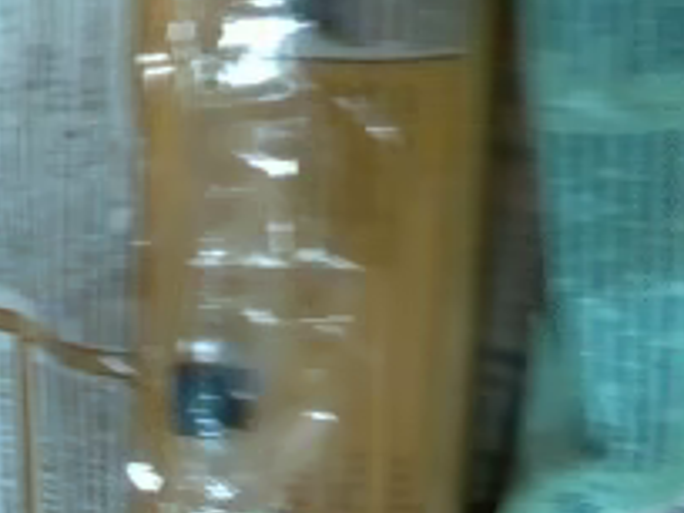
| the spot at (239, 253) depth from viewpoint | 12.5 centimetres |
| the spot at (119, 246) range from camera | 12.6 centimetres |
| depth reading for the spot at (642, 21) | 12.9 centimetres |
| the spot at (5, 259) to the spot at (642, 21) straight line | 8.0 centimetres |
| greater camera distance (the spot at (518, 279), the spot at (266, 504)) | the spot at (518, 279) |
